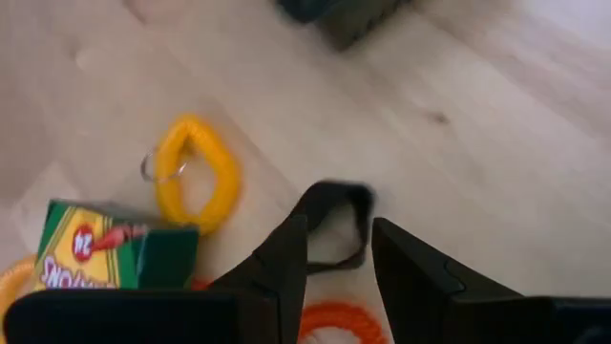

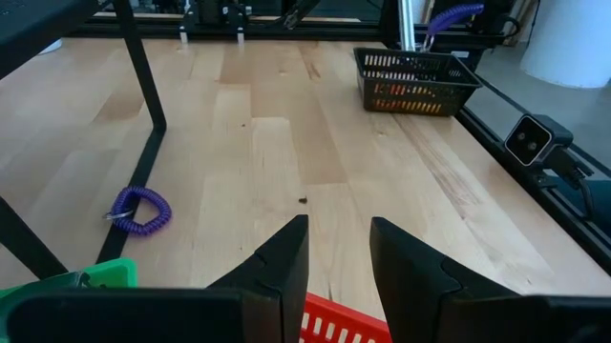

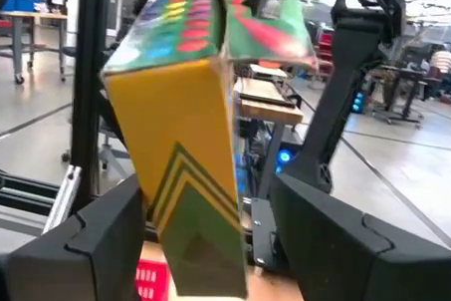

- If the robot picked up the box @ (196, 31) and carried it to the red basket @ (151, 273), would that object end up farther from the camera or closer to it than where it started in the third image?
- Farther.
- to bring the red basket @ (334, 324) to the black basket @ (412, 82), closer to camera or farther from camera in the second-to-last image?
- Farther.
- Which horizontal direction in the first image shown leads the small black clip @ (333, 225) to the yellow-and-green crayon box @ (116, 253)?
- Left.
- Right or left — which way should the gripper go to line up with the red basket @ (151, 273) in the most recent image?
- Left.
